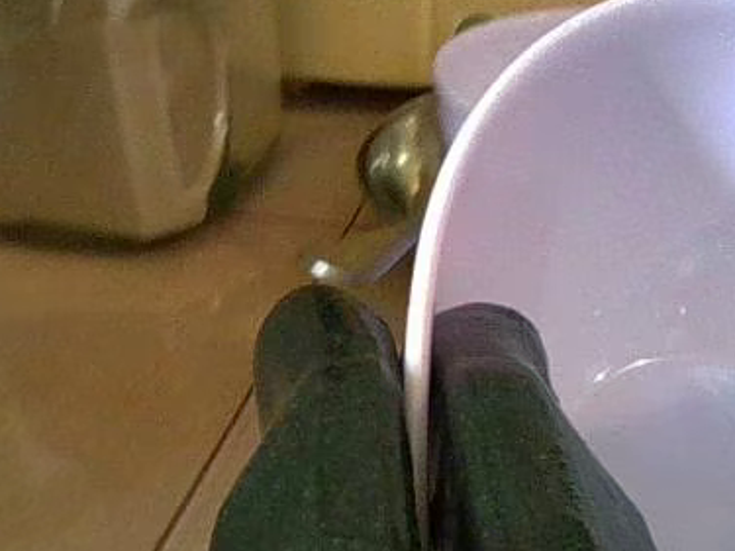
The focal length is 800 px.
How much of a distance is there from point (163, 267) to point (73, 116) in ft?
0.201

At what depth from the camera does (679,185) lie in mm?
137

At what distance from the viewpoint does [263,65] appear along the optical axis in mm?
314

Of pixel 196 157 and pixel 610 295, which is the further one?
pixel 196 157

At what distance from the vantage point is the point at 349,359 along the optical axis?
0.263ft

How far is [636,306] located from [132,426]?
0.145 m

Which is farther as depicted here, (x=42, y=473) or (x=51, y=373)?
(x=51, y=373)

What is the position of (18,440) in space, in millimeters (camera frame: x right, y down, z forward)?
(-98, 46, 217)

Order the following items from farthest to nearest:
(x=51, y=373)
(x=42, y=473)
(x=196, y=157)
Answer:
(x=196, y=157) → (x=51, y=373) → (x=42, y=473)

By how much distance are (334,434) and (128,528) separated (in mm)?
145

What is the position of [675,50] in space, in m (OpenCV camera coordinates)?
(0.047, -0.034, 0.122)

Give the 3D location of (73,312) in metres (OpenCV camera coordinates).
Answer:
(-0.101, 0.013, 0.267)

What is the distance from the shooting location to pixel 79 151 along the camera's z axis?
0.880 feet

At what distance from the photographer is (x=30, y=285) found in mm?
281

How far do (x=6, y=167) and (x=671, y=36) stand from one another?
23.7 centimetres

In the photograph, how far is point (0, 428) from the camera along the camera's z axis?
22.2 cm

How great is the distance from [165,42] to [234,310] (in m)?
0.090

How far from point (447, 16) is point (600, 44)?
0.818 ft

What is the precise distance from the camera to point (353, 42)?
1.204 feet

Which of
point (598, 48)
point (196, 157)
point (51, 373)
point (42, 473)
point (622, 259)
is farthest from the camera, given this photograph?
point (196, 157)

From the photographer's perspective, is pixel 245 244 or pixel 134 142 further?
pixel 245 244

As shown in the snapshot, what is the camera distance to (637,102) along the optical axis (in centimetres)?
12.5

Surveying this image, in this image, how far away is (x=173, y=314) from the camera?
26.5cm
